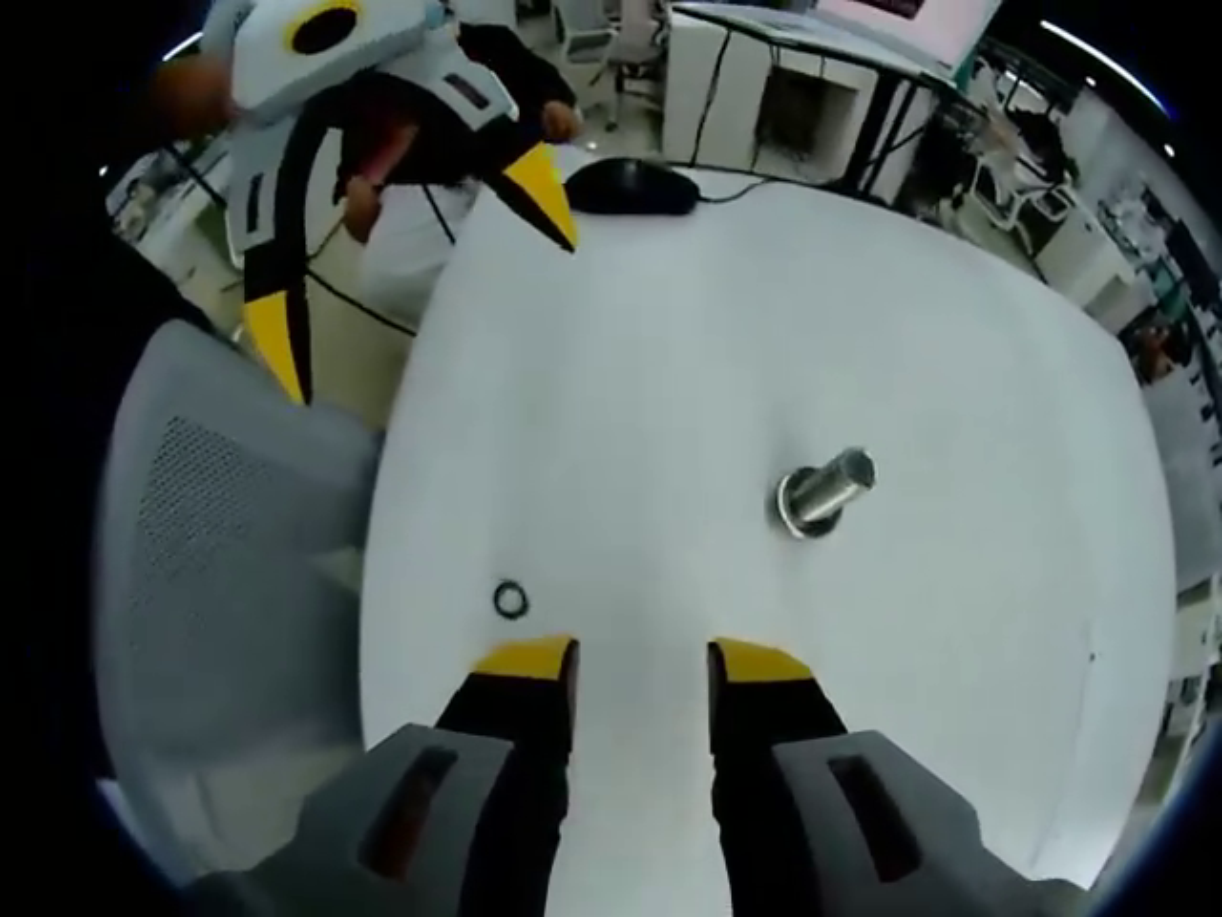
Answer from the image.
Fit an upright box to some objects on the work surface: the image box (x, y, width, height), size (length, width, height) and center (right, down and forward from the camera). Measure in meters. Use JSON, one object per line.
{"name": "silver metal cylinder", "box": [775, 447, 101, 92], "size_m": [0.032, 0.027, 0.066], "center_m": [0.093, 0.016, 0.164]}

